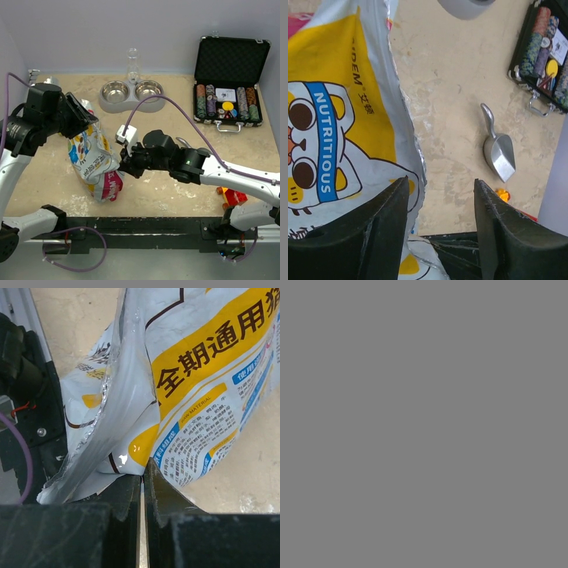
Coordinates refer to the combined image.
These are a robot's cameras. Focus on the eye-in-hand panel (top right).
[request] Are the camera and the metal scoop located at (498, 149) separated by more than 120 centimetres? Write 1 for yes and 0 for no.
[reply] 0
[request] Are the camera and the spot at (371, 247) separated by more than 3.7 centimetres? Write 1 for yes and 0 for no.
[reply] 1
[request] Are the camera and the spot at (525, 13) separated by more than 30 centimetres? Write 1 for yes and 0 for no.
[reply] 1
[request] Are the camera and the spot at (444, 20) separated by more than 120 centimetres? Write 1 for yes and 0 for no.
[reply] 0
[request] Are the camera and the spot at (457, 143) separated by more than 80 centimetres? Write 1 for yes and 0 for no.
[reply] 0
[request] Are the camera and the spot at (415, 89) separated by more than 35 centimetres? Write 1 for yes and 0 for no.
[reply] 1
